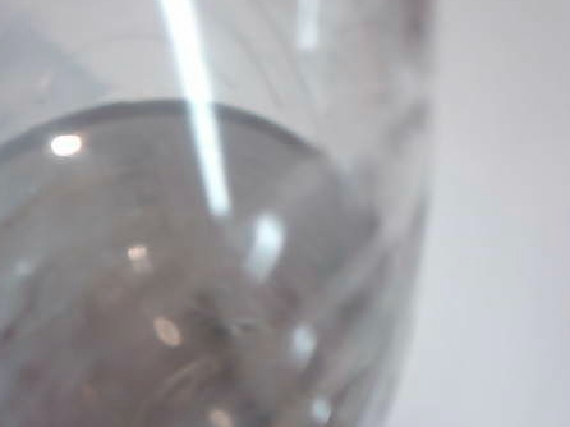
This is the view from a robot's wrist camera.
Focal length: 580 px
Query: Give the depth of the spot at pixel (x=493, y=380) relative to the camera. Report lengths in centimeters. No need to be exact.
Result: Around 30cm.
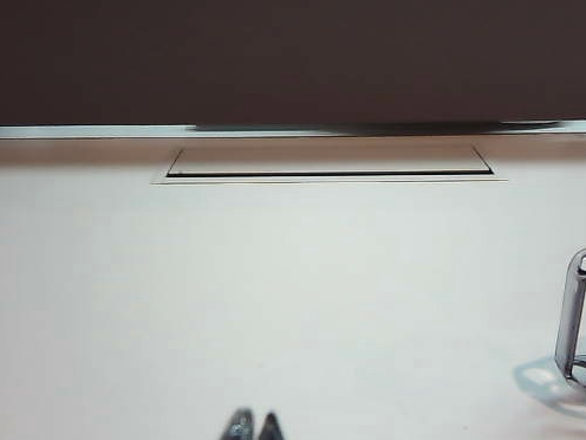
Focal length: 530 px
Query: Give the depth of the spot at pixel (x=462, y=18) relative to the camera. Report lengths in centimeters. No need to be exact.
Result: Around 63cm.
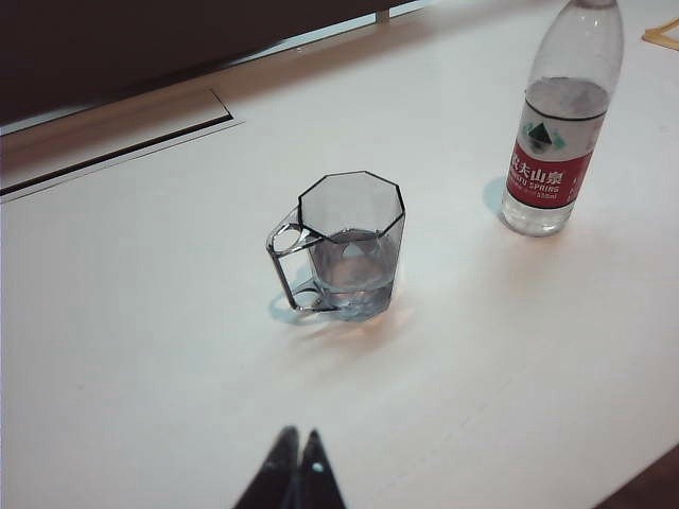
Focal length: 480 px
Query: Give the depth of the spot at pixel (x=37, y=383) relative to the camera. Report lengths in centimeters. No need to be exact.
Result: Around 38cm.
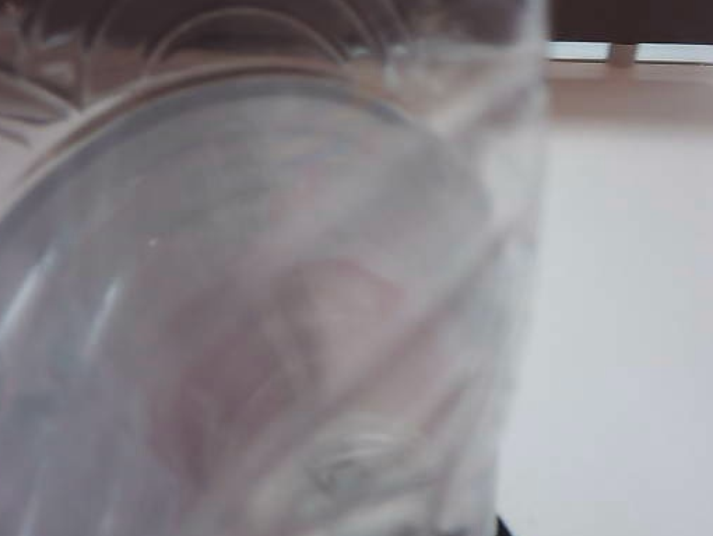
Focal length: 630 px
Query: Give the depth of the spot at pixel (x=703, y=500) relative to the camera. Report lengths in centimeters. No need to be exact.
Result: Around 25cm.
